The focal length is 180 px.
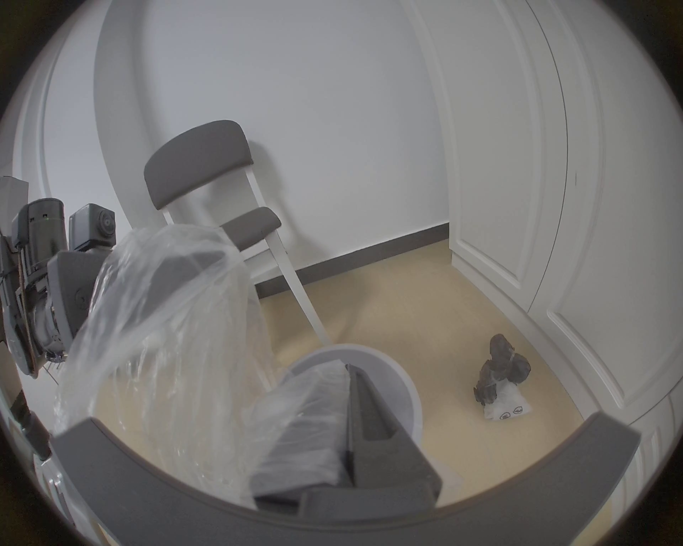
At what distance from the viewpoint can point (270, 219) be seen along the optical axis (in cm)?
33.1

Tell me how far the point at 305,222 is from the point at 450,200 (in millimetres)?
577

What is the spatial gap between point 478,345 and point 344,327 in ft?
1.406

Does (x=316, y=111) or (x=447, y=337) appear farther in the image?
(x=316, y=111)

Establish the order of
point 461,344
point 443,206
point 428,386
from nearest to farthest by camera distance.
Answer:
1. point 428,386
2. point 461,344
3. point 443,206

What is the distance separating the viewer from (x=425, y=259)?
32.27 inches

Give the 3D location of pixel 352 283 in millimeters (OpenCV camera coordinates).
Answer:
(46, 41, 829)

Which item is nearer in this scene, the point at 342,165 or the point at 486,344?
the point at 486,344

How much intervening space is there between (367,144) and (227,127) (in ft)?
1.682

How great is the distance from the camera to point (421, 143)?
63.8 cm

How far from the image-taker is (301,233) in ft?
2.596

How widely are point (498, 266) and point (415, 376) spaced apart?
0.394 metres

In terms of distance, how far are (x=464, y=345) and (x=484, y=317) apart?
13.2cm

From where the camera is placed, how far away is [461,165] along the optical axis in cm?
43.7

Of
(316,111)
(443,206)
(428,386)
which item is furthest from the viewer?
(443,206)

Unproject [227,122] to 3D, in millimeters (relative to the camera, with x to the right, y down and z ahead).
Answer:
(-382, -506, 439)

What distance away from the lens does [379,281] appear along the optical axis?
30.90 inches

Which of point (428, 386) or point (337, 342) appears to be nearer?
point (428, 386)

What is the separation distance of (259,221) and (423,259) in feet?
2.403

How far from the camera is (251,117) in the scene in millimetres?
509

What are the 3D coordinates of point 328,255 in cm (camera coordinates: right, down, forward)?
(-6.4, -8.9, 86.5)

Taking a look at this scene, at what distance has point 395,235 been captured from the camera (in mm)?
857

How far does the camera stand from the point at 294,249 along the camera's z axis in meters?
0.824
